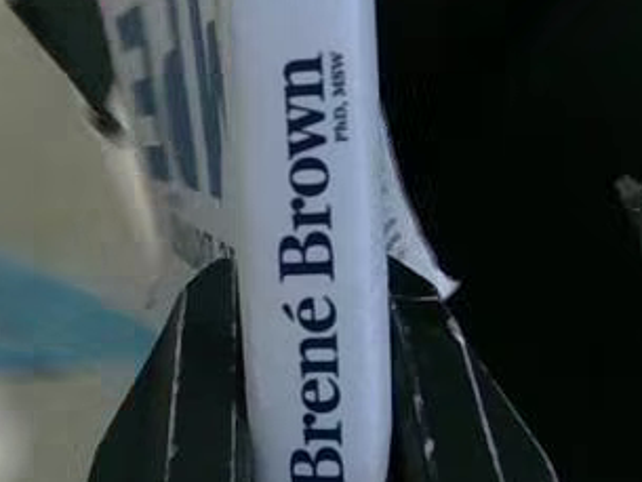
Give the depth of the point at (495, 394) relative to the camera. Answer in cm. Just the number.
8
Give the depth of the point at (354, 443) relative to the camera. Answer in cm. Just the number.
7
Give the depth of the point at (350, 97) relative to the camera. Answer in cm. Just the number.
7
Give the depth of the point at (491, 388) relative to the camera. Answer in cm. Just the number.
8
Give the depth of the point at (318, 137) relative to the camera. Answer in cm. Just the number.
7
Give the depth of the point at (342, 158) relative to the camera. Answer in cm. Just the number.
7
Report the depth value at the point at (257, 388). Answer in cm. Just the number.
7
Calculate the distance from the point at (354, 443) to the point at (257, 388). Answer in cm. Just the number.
1
